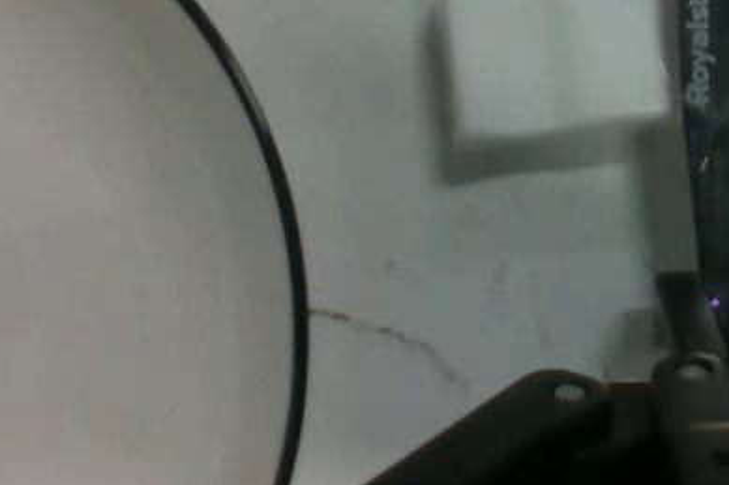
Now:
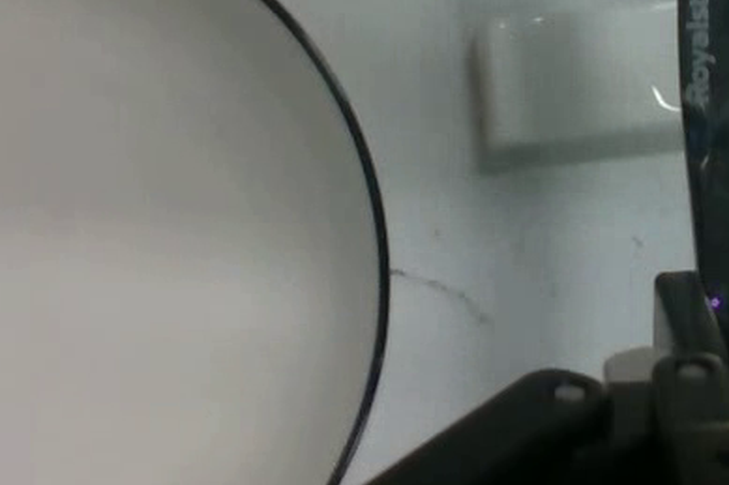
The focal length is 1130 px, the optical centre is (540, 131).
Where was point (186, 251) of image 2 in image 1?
[59, 292]
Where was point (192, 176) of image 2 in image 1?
[66, 194]
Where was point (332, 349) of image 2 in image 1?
[250, 418]
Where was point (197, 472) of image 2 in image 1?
out of view
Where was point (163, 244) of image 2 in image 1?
[30, 283]
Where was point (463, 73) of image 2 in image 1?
[422, 53]
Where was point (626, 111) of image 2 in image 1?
[633, 93]
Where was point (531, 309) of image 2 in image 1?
[515, 360]
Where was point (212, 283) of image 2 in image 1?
[93, 333]
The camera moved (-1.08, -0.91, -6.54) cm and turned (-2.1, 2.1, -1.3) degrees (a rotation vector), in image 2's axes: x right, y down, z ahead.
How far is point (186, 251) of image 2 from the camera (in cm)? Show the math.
Same point in image 1: (59, 292)
Lens distortion: small
Without the rotation = (59, 292) rotated by (2.1, -2.1, 1.3) degrees = (8, 241)
Shift in x = 8 - 186 = -178 px
Pixels from centre = 8 - 540 = -532 px
Depth = (focal length * move right - pixels from centre * move ahead) / shift = (1130 * (-1.08) - (-532) * (-6.54)) / (-178) = (-1220.4 - 3479.28) / (-178) = -4699.68 / (-178) = 26.4 cm
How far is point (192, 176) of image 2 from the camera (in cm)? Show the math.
Same point in image 1: (66, 194)
Lens distortion: small
Without the rotation = (66, 194) rotated by (2.1, -2.1, 1.3) degrees = (16, 142)
Shift in x = 16 - 192 = -176 px
Pixels from centre = 16 - 540 = -524 px
Depth = (focal length * move right - pixels from centre * move ahead) / shift = (1130 * (-1.08) - (-524) * (-6.54)) / (-176) = (-1220.4 - 3426.96) / (-176) = -4647.36 / (-176) = 26.4 cm
